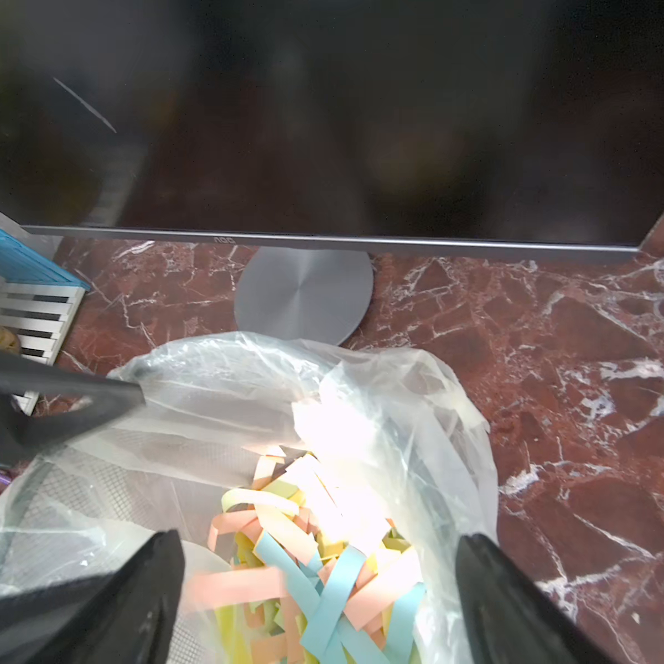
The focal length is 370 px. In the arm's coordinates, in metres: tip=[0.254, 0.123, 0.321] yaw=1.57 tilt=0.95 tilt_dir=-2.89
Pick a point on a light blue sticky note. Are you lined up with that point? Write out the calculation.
Light blue sticky note: at (326, 616)
Going straight down, the gripper lands at: (423, 530)
Gap right in the image: about -0.073 m
Gap up in the image: about -0.056 m
Image right, in the arm's axes = (cos(yaw), sin(yaw)) = (cos(1.57), sin(1.57)) = (0.001, 1.000)
Image up, in the arm's axes = (-sin(yaw), cos(yaw)) = (-1.000, 0.001)
Move = gap right * image right + gap up * image up = -0.073 * (0.001, 1.000) + (-0.056) * (-1.000, 0.001) = (0.056, -0.073) m
New position = tip + move = (0.254, 0.123) + (0.056, -0.073) = (0.310, 0.050) m
Distance to move = sqrt(0.056^2 + (-0.073)^2) = 0.092 m
Lined up (within 0.02 m)? 0.092 >= 0.02, so no
